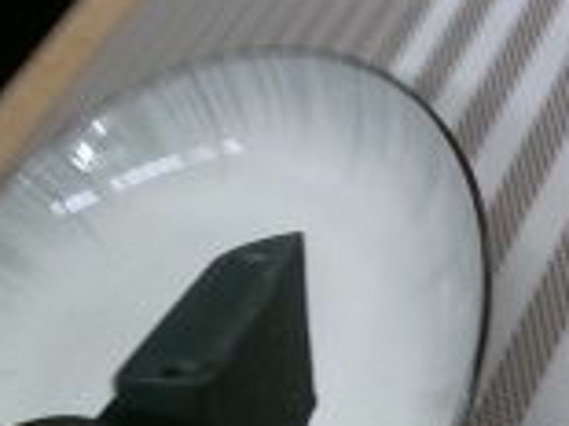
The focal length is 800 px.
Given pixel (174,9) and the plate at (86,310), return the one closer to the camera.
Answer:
Should be the plate at (86,310).
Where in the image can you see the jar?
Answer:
I can't see the jar here.
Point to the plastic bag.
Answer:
I can't spot any plastic bag.
